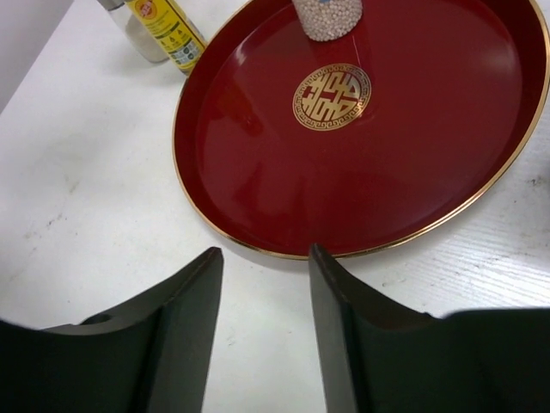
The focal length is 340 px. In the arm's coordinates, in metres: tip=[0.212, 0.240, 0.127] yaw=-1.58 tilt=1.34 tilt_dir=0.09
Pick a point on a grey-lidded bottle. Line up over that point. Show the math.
Grey-lidded bottle: pixel (146, 45)
Where the gripper would land: (330, 296)
Error right in the image ≈ -0.189 m
Error up in the image ≈ 0.303 m
Image right, in the arm's axes = (cos(yaw), sin(yaw)) = (cos(-1.58), sin(-1.58)) = (-0.009, -1.000)
Image up, in the arm's axes = (-sin(yaw), cos(yaw)) = (1.000, -0.009)
Move = error right × image right + error up × image up = -0.189 × (-0.009, -1.000) + 0.303 × (1.000, -0.009) = (0.305, 0.186) m
Goal = tip + move = (0.212, 0.240) + (0.305, 0.186) = (0.517, 0.426) m
Length of the move = √(0.305² + 0.186²) = 0.357 m
Already lined up (within 0.02 m)? 0.357 ≥ 0.02, so no
